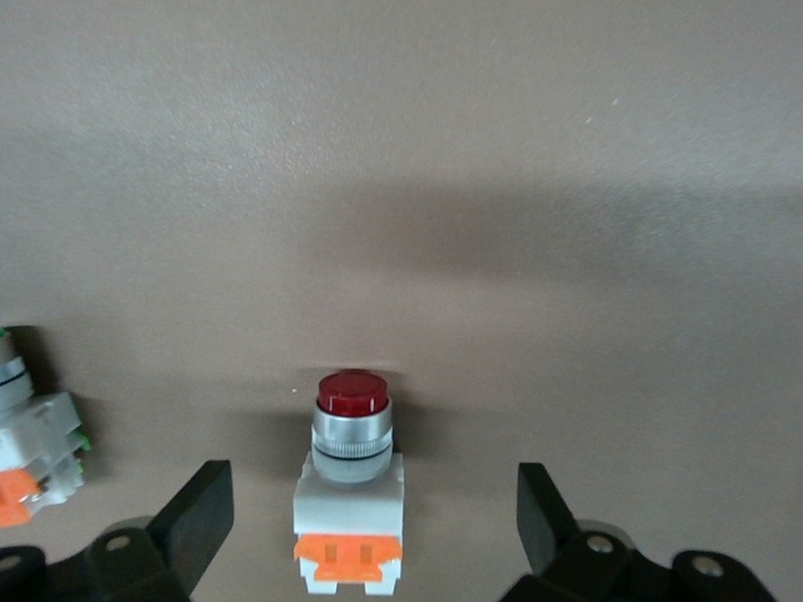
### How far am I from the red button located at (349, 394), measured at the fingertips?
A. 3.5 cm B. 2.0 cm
A

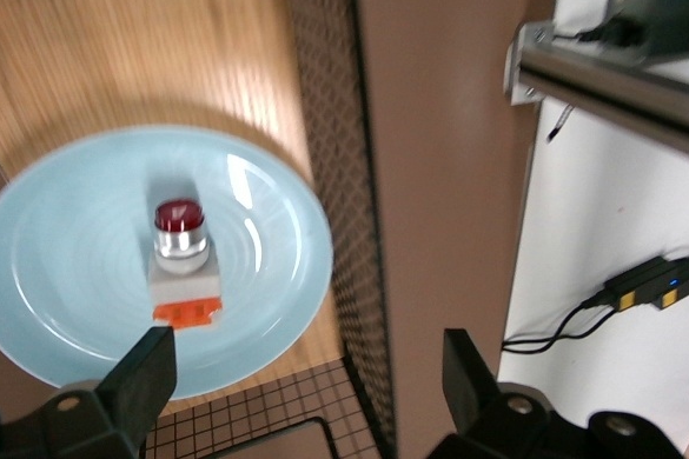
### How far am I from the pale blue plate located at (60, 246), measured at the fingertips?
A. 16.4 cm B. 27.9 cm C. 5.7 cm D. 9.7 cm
A

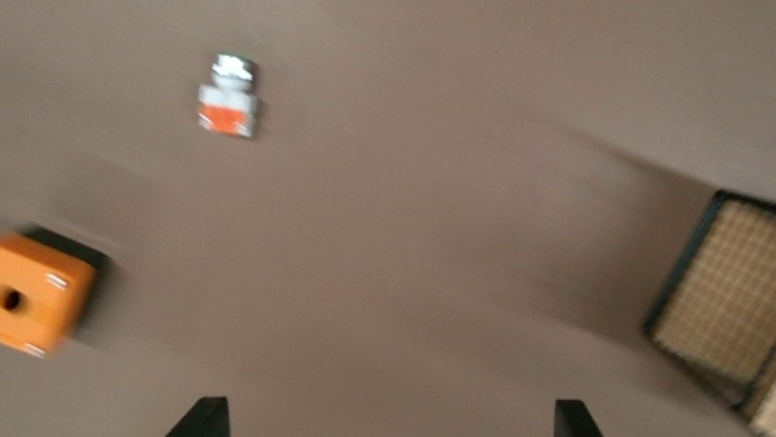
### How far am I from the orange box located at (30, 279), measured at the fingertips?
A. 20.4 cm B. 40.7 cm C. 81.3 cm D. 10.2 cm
B

